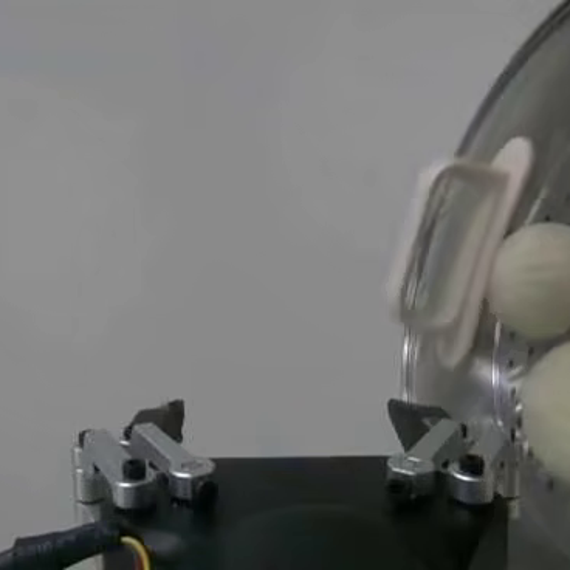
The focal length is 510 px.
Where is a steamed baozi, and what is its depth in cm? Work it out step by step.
Position in the image: (542, 278)
Edge pixels: (524, 334), (561, 224)
Apparent size = sqrt((561 - 524)^2 + (334 - 224)^2) = 116 px
Real size ≈ 7.3 cm
Depth = focal length * real size / apparent size = 510 * 7.3 / 116 = 32.1 cm
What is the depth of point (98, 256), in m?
0.585
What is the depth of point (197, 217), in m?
0.577
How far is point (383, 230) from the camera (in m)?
0.577
